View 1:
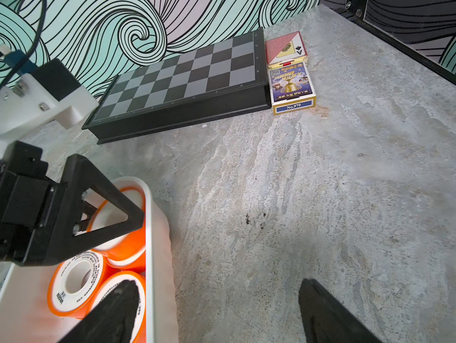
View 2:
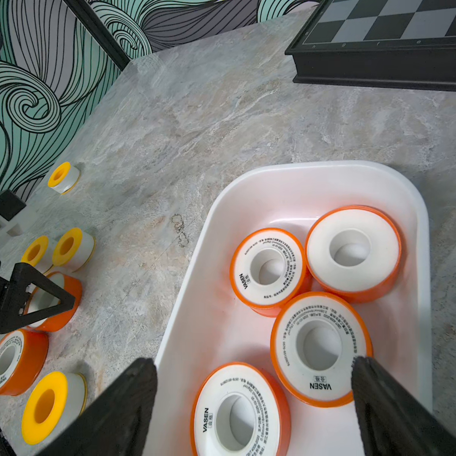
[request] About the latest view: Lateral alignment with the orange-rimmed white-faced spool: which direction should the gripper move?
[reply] right
